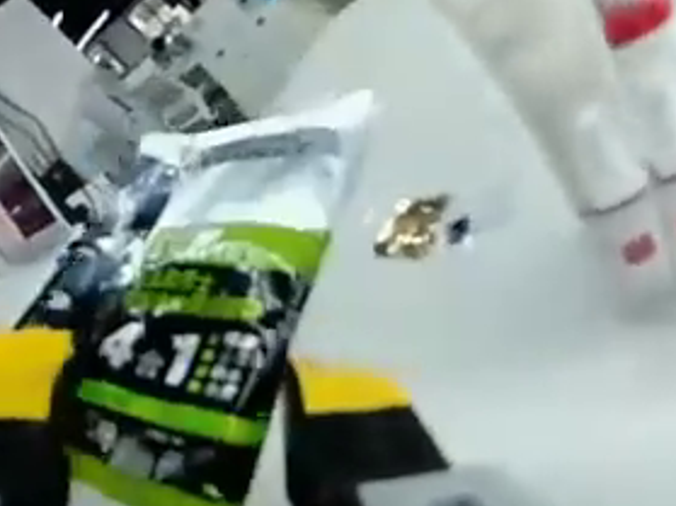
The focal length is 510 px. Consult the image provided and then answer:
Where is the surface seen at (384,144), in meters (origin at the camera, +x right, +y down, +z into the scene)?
(0.054, -0.119, 0.561)

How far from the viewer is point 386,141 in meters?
0.562

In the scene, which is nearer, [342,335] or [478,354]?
[478,354]

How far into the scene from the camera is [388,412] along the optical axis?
0.327 ft

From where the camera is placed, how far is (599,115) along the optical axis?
0.574 feet

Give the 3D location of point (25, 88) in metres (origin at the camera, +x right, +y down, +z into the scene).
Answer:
(-2.835, -1.470, 3.819)

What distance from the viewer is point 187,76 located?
334.0 centimetres

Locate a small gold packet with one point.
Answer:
(413, 223)

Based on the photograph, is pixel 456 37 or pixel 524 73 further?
pixel 456 37

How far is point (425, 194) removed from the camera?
0.445 m

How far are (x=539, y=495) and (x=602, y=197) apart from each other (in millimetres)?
133

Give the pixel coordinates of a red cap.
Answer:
[638, 18]

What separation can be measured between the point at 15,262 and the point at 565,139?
940mm

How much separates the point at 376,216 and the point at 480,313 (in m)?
0.184

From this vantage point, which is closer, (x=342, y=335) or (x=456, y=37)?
(x=342, y=335)

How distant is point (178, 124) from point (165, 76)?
402 mm

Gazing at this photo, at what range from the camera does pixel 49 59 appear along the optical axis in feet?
13.184

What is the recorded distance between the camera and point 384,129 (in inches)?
23.02

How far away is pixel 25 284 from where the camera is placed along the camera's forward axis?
67.3cm
